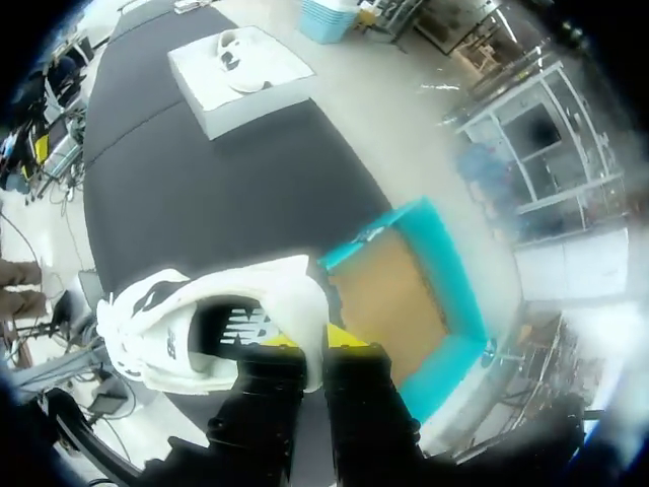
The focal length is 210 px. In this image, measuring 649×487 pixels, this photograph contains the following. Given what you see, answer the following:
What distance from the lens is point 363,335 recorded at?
1.431ft

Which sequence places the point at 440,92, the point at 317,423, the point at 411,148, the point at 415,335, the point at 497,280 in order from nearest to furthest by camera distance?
the point at 317,423 < the point at 415,335 < the point at 411,148 < the point at 497,280 < the point at 440,92

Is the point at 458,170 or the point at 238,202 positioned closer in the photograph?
the point at 238,202

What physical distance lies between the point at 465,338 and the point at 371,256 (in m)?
0.354

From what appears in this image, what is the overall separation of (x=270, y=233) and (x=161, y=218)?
24.5 centimetres

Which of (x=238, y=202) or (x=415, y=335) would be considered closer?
(x=238, y=202)

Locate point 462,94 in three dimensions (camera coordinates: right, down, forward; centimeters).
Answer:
(220.2, -230.0, 207.5)

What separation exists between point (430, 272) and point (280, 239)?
1.153ft

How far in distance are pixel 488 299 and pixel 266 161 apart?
7.709ft

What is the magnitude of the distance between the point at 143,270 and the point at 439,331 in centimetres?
74.5

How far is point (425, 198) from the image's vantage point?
1.160 feet

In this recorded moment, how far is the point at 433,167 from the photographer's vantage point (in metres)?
1.636

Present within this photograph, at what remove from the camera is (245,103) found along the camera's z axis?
37.2 cm

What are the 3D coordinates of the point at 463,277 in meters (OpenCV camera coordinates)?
(0.300, 0.065, 0.364)

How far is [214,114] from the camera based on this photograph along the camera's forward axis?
339 mm

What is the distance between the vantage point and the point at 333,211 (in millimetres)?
465

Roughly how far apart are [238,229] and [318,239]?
166 mm

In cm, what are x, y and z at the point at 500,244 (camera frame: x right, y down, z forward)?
(211.0, -2.2, 181.6)

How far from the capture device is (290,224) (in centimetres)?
43.6

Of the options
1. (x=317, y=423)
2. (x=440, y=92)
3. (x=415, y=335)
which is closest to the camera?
(x=317, y=423)

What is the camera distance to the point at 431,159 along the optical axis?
164.8 centimetres

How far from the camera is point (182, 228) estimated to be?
375 mm
